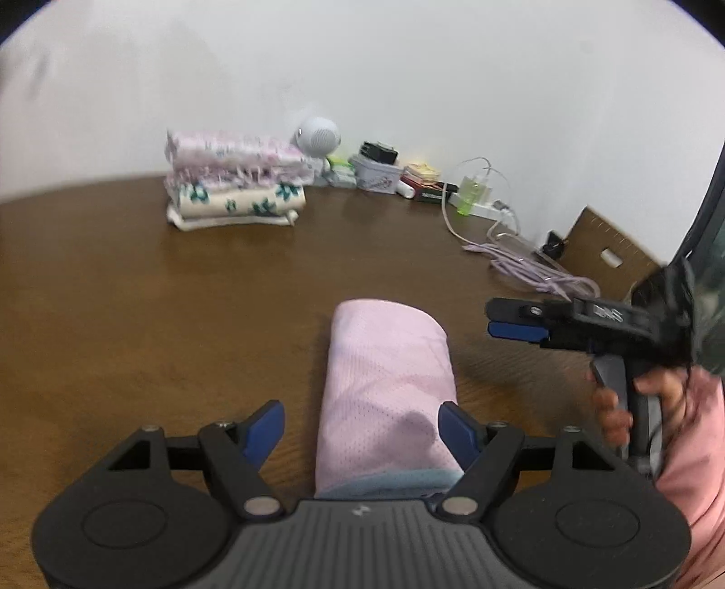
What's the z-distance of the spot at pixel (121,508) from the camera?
Approximately 4.9 cm.

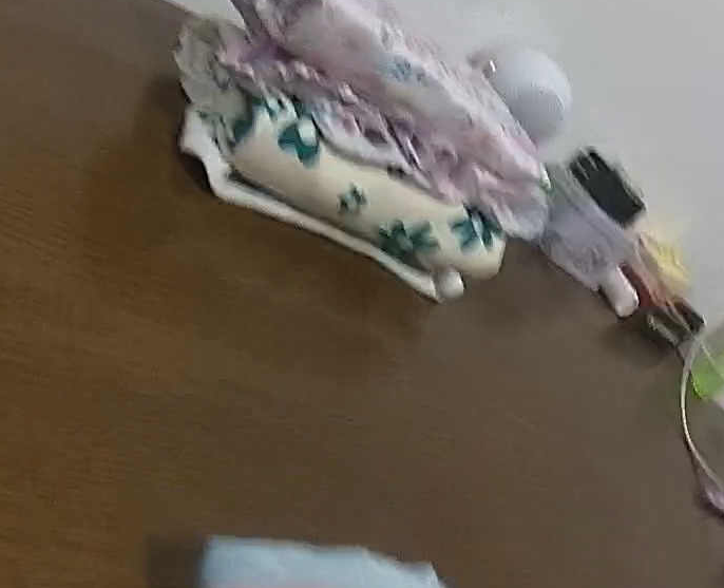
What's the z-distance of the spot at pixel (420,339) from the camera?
Approximately 38.3 cm.

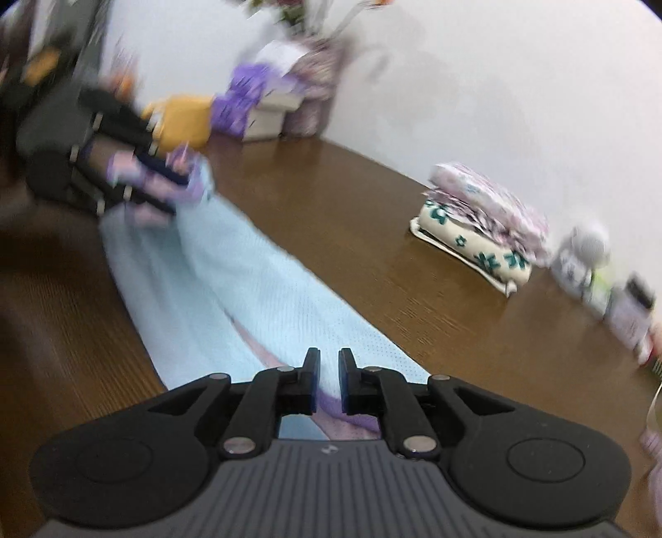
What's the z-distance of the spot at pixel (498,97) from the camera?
Approximately 44.6 cm.

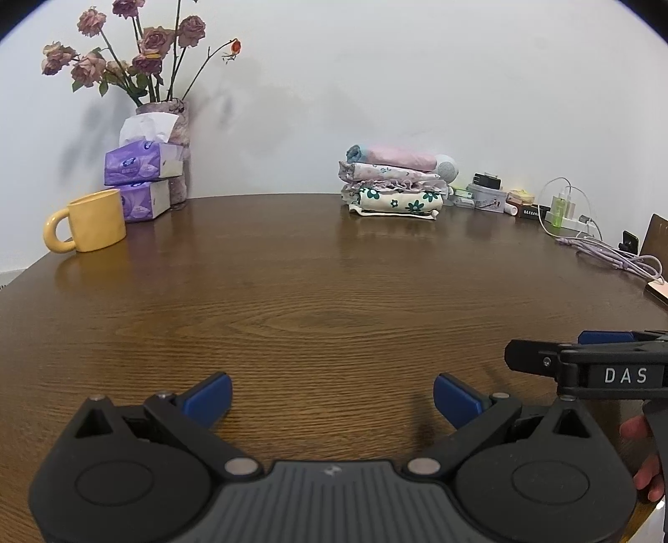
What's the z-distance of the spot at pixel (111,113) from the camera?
Approximately 53.6 cm.

